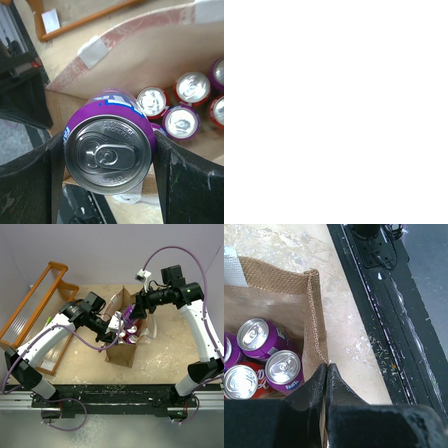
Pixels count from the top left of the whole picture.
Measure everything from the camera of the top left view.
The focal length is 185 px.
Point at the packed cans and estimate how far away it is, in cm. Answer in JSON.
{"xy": [192, 88], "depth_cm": 32.4}
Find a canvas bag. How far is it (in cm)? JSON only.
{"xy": [155, 55], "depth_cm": 29.2}
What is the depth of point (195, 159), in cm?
8.6
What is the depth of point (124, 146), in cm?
10.9
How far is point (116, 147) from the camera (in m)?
0.11
